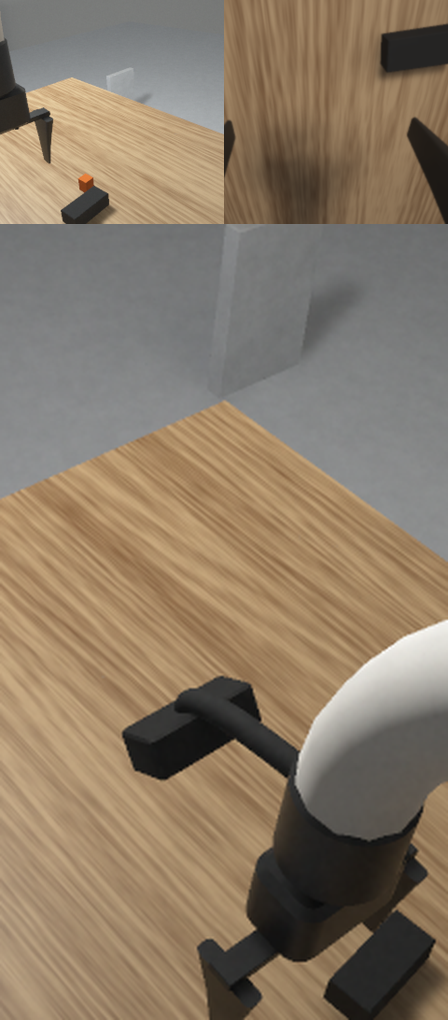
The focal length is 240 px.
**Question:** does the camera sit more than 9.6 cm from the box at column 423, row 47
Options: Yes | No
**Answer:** Yes

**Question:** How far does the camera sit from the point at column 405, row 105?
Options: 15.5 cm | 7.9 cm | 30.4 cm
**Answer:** 30.4 cm

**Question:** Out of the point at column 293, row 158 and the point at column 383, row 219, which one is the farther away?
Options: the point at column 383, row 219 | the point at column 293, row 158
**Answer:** the point at column 383, row 219

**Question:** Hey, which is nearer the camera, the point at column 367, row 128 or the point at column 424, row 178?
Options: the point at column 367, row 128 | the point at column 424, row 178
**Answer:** the point at column 367, row 128

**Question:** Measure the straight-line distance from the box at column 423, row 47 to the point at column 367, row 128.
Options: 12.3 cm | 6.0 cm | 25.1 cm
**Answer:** 12.3 cm

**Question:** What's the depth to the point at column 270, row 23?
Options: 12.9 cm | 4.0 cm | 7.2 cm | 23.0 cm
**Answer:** 23.0 cm

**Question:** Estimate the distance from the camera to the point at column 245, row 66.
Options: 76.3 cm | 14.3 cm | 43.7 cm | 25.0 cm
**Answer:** 25.0 cm

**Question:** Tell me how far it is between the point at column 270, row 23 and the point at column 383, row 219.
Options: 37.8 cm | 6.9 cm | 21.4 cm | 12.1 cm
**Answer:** 37.8 cm

